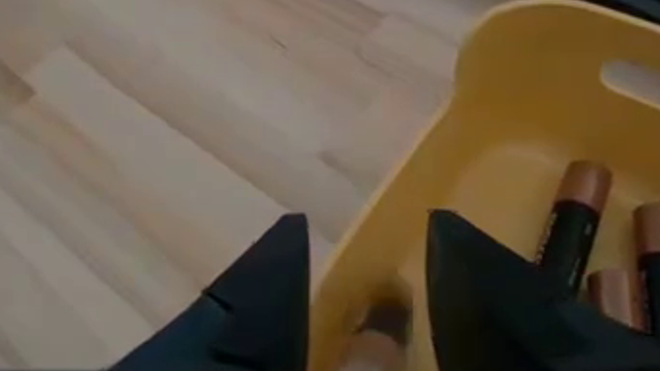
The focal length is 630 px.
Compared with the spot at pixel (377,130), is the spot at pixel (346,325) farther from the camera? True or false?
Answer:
False
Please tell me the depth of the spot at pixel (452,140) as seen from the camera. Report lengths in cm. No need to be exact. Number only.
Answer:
19
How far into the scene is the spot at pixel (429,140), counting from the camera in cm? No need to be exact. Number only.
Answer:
18
